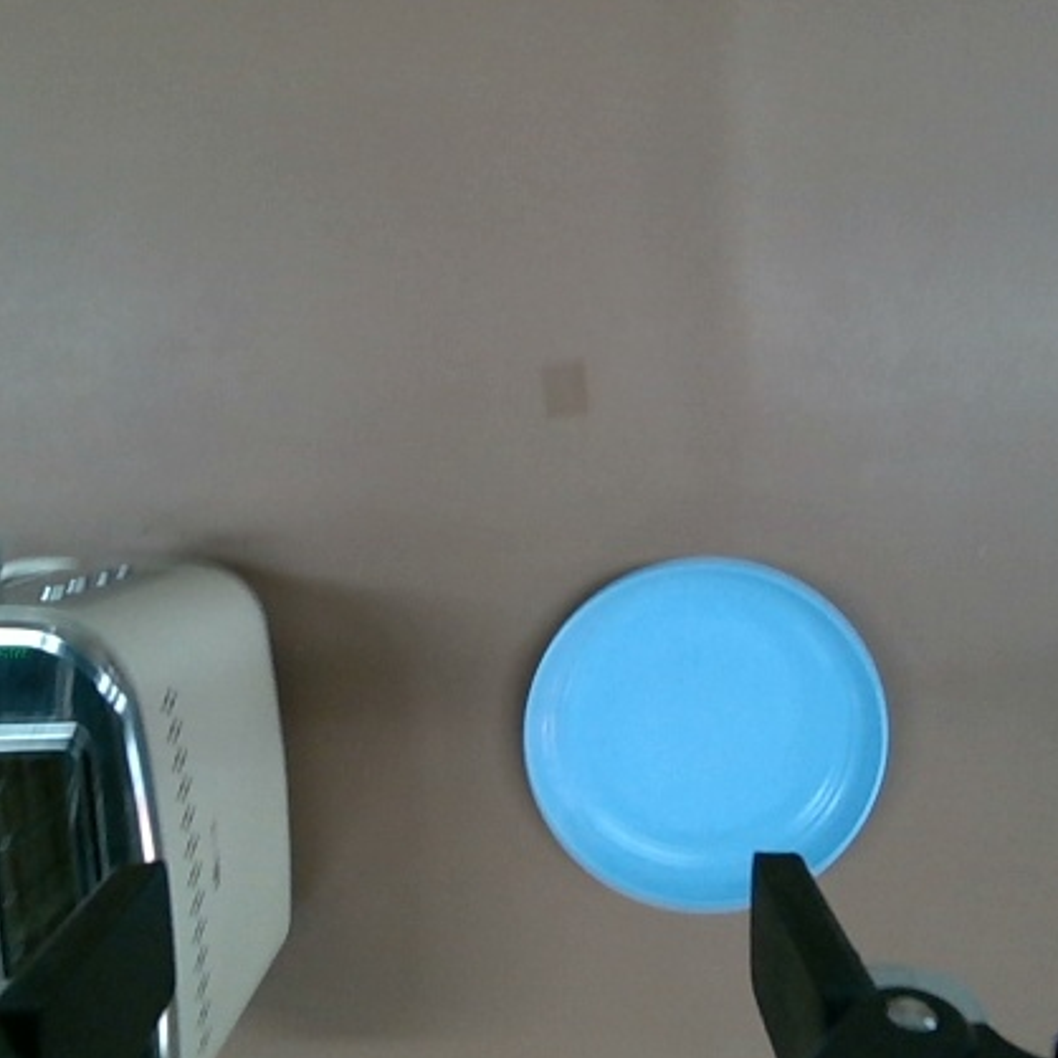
Question: Relative to the camera, where is the toaster? Axes are x right, y down, z forward; units are inches.
Answer: (-7.0, 3.1, 15.4)

